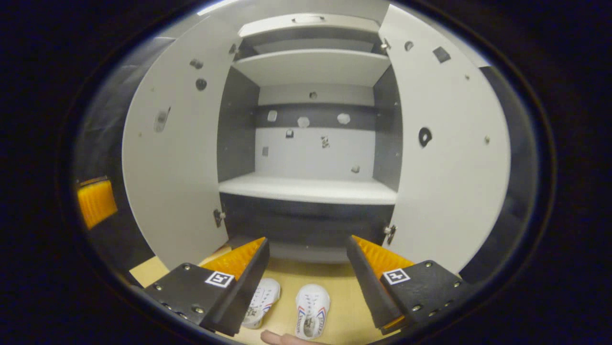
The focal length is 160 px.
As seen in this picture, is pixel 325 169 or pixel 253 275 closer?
pixel 253 275

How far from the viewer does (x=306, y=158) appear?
62.2 centimetres

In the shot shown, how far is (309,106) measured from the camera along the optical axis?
0.575 m

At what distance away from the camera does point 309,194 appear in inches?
13.91

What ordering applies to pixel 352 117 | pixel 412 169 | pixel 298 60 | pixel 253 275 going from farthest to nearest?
pixel 352 117
pixel 298 60
pixel 412 169
pixel 253 275

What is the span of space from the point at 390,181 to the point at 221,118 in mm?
527

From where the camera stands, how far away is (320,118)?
58.2cm

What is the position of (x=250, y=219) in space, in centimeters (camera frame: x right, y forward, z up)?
(-21.8, 54.7, -19.0)

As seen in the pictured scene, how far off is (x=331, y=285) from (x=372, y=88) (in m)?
0.858

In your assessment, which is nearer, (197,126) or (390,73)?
(197,126)

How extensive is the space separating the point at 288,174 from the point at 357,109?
0.427 m

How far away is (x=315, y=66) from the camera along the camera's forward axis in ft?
1.343

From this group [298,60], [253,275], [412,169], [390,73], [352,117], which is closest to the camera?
[253,275]

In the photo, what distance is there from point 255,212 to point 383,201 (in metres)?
0.506

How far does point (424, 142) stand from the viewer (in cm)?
21.0

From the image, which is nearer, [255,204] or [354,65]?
[354,65]

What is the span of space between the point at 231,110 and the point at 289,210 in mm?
484

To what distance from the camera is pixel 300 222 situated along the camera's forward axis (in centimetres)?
55.9

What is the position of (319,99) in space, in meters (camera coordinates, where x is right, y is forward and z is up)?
(0.051, 0.564, 0.361)

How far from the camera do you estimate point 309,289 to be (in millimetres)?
316

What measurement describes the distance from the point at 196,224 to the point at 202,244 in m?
0.062

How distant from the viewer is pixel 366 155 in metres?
0.592

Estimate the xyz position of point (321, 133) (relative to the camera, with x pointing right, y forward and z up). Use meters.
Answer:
(0.057, 0.595, 0.193)
